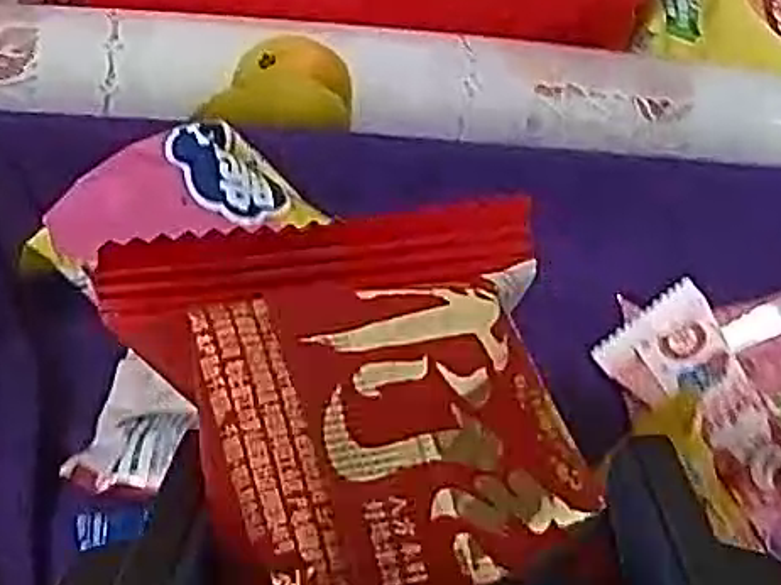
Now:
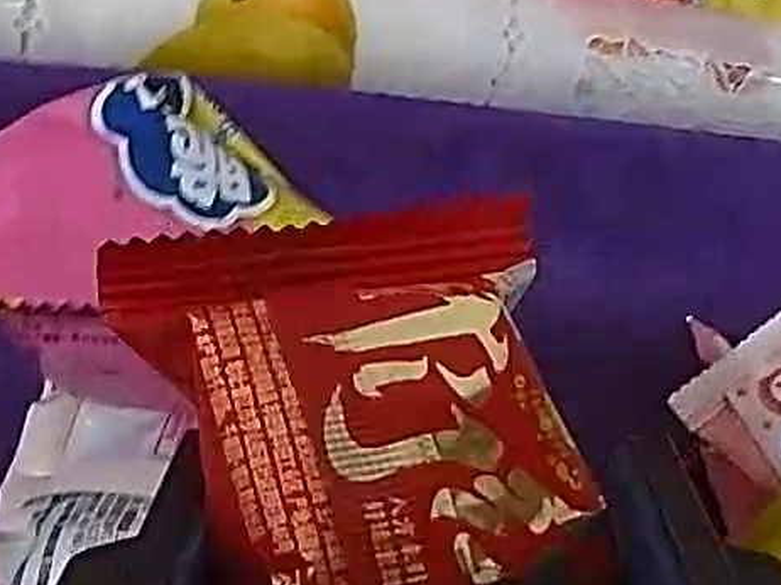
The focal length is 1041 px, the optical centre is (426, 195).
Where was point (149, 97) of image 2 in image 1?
[203, 137]
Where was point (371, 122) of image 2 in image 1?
[366, 154]
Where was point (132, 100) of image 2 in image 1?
[192, 139]
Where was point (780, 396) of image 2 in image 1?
[675, 347]
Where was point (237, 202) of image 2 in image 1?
[263, 206]
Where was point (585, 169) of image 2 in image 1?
[536, 187]
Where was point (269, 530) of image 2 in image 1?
on the gripper
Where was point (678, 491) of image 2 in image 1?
on the gripper
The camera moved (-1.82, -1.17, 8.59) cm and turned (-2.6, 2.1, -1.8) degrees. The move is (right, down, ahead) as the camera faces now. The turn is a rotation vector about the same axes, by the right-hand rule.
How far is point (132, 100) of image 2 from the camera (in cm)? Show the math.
Match in image 1: (192, 139)
Lens distortion: too large to triangulate
Depth by eye ≈ 17.4 cm
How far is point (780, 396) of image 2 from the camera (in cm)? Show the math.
Match in image 1: (675, 347)
Lens distortion: too large to triangulate
Depth by eye ≈ 22.6 cm
